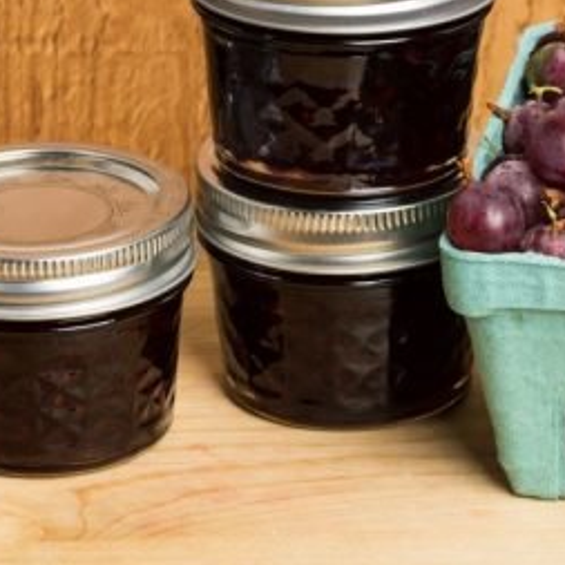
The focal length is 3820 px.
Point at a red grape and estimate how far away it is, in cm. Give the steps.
Position in the image: (485, 219)
Endpoints: (447, 208), (523, 233)
Size in pixels = sqrt((523 - 447)**2 + (233 - 208)**2) = 80 px
Physical size ~ 1.8 cm
Depth = focal length * physical size / size in pixels = 3820 * 1.8 / 80 = 86.0 cm
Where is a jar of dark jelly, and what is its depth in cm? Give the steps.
Position in the image: (41, 302)
Endpoints: (41, 146), (43, 472)
Size in pixels = sqrt((43 - 41)**2 + (472 - 146)**2) = 326 px
Physical size ~ 7.8 cm
Depth = focal length * physical size / size in pixels = 3820 * 7.8 / 326 = 91.4 cm
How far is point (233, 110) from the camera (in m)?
0.933
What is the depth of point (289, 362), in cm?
94.6
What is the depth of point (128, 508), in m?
0.906
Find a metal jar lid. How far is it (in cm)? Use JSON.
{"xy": [39, 233], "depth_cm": 92.4}
